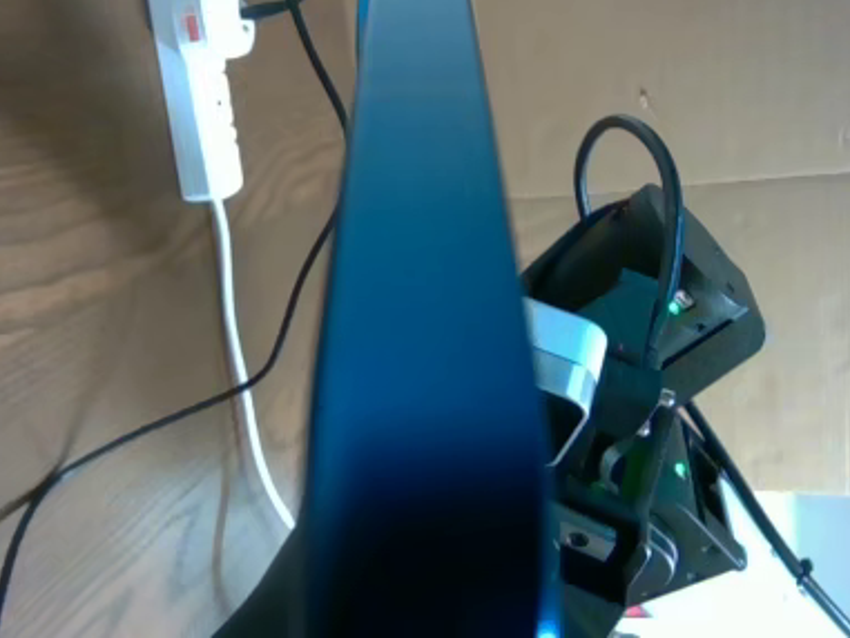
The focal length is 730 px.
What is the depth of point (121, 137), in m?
0.473
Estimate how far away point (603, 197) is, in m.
0.939
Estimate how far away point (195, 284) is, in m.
0.549
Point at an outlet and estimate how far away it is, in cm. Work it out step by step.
Location: (204, 34)
Edges: (160, 61), (250, 46)
Size in pixels = sqrt((250 - 160)^2 + (61 - 46)^2) = 91 px
Real size ≈ 6.6 cm
Distance from the camera = focal length * real size / size in pixels = 730 * 6.6 / 91 = 52.9 cm
